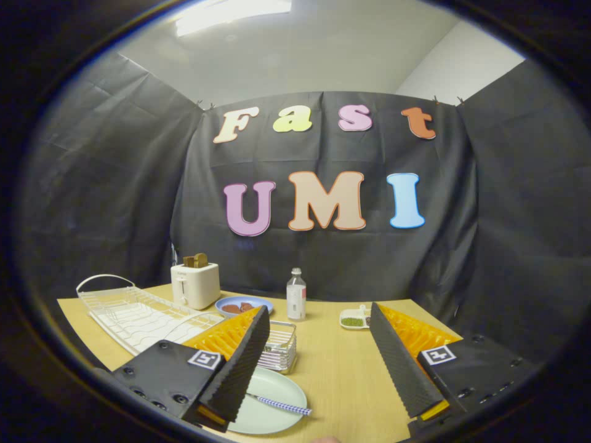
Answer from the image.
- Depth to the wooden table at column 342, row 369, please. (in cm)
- About 28.9 centimeters
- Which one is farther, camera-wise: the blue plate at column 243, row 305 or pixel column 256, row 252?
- Pixel column 256, row 252
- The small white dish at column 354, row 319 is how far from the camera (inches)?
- About 20.2 inches
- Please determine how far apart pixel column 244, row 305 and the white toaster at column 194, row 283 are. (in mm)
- About 200 millimeters
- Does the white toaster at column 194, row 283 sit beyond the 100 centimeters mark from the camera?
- No
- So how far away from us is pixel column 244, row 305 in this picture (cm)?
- About 65.7 centimeters
